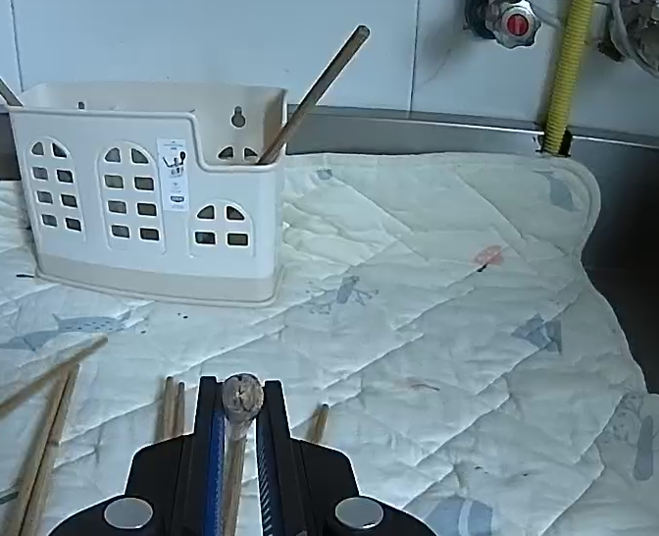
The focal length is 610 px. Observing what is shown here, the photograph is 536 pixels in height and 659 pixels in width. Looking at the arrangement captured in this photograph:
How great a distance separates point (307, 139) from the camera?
1.534 ft

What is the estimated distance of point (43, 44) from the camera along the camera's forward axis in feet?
1.437

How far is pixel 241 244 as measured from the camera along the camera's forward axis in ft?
1.331

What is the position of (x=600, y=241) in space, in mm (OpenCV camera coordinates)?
(244, -22, 502)

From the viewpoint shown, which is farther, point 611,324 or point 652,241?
point 652,241

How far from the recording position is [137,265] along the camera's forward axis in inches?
16.34

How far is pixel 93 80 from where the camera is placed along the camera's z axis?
1.503ft

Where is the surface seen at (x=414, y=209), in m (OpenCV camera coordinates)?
(0.068, -0.046, 0.476)

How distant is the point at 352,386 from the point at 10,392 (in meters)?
0.211

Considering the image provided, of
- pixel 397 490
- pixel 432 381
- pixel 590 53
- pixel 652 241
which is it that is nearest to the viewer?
pixel 397 490

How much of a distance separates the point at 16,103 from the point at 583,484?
17.17 inches

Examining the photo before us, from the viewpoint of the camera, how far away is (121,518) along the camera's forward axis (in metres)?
0.072

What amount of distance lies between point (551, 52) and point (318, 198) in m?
0.228

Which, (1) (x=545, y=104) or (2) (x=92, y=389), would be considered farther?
(1) (x=545, y=104)

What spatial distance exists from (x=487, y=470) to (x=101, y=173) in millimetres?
303

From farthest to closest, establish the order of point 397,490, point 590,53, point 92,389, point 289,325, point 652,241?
1. point 652,241
2. point 590,53
3. point 289,325
4. point 92,389
5. point 397,490

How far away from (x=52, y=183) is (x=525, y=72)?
14.79 inches

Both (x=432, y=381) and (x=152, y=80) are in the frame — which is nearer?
(x=432, y=381)

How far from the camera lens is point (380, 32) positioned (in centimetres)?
44.3

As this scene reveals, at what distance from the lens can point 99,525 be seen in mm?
70

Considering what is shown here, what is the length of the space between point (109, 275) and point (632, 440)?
1.224ft

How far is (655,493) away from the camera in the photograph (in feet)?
0.948

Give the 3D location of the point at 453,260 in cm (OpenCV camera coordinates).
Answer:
(10.2, -0.6, 48.8)
